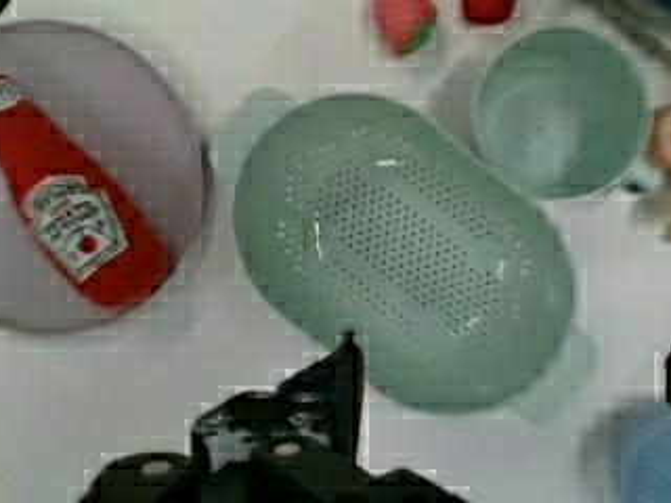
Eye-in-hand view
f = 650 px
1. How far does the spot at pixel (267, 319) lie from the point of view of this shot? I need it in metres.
0.538 m
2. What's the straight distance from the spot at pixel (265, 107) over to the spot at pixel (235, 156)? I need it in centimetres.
4.7 cm
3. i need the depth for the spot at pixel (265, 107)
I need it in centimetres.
54.1 cm
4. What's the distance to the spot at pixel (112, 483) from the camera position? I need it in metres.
0.097 m
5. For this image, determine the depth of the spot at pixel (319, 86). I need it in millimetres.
538 mm
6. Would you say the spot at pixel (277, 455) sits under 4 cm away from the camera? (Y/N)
N
